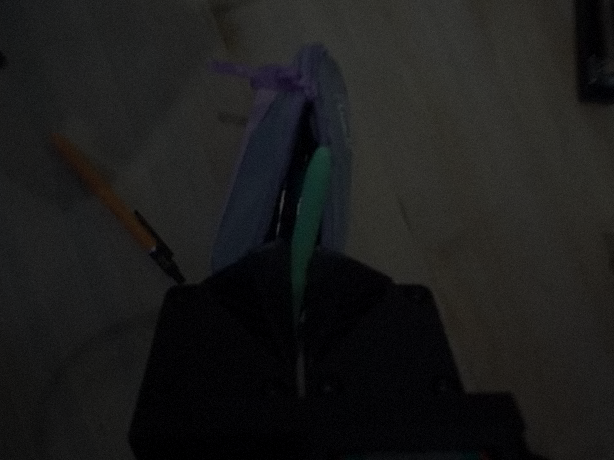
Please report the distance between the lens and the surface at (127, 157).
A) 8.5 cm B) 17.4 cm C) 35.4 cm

C) 35.4 cm

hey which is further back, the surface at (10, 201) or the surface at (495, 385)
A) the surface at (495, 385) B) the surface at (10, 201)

A) the surface at (495, 385)

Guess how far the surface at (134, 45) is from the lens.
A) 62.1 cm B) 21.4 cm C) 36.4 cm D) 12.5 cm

C) 36.4 cm

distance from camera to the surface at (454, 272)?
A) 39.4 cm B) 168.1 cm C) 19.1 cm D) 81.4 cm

A) 39.4 cm

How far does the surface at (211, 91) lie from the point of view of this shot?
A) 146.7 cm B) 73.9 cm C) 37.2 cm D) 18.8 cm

C) 37.2 cm

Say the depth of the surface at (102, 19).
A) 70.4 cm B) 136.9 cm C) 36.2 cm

C) 36.2 cm

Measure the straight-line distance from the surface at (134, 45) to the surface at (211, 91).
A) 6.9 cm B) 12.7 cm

A) 6.9 cm

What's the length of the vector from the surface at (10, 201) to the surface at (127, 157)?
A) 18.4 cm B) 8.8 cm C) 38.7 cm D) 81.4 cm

B) 8.8 cm

